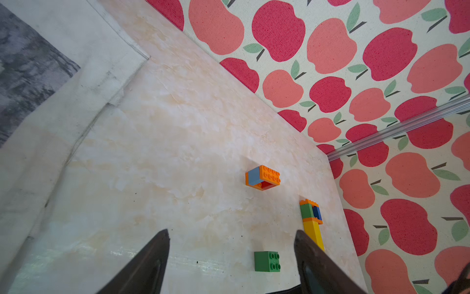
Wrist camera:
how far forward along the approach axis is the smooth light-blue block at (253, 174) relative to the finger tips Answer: 26.9 centimetres
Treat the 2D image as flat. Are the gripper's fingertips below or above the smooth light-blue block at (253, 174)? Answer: Below
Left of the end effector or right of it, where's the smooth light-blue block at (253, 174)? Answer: Right
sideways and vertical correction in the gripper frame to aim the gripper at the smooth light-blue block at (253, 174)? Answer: Right by 5.4 centimetres, down by 15.7 centimetres
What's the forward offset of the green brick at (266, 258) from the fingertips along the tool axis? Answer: 13.0 centimetres
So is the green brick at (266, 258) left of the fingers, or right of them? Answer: Right
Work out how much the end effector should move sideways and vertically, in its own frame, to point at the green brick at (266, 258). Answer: Right by 6.9 centimetres, down by 24.6 centimetres
